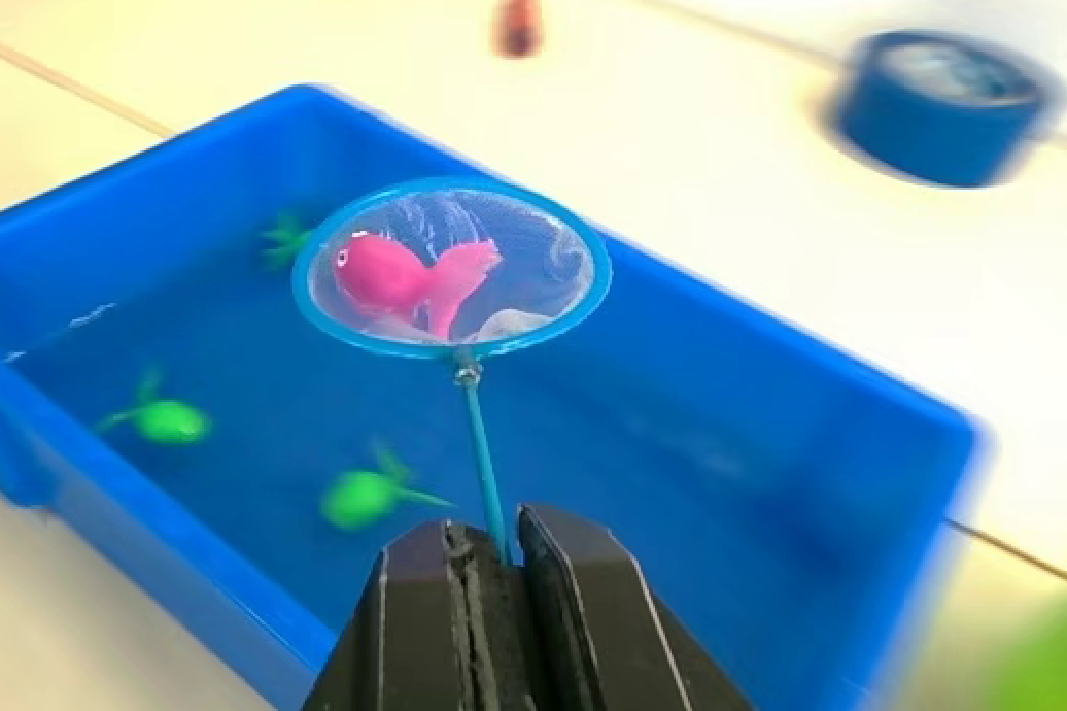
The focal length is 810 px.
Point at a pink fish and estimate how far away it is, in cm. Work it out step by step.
Position in the image: (382, 275)
Opposite edges: (337, 279), (472, 291)
Size in the image = sqrt((472 - 337)^2 + (291 - 279)^2) = 136 px
Physical size ≈ 3.2 cm
Depth = focal length * physical size / size in the image = 810 * 3.2 / 136 = 19.1 cm
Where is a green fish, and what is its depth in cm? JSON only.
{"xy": [161, 419], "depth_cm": 27.6}
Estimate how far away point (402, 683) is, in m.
0.062
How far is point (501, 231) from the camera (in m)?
0.198
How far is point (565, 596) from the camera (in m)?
0.071
